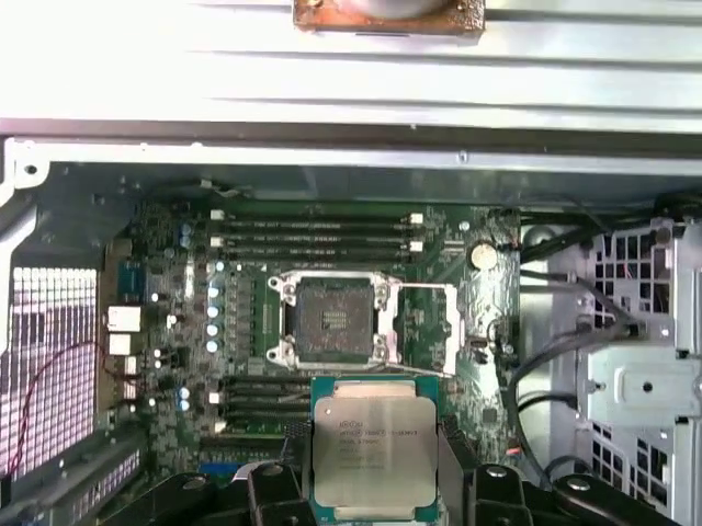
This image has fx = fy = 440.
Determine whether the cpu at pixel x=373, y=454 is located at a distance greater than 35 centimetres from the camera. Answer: No
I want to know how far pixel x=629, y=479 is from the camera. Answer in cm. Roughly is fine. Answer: About 30 centimetres.
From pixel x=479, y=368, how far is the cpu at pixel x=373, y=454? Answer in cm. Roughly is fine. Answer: Around 21 centimetres, point to point.
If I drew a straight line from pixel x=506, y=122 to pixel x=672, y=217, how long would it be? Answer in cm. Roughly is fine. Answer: About 15 centimetres apart.
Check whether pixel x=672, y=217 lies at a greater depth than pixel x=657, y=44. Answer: No
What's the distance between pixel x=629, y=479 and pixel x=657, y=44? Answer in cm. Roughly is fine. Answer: approx 35 centimetres
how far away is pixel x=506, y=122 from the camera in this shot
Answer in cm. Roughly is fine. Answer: 36 centimetres.
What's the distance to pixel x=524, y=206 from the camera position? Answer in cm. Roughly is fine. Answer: It's 34 centimetres away.
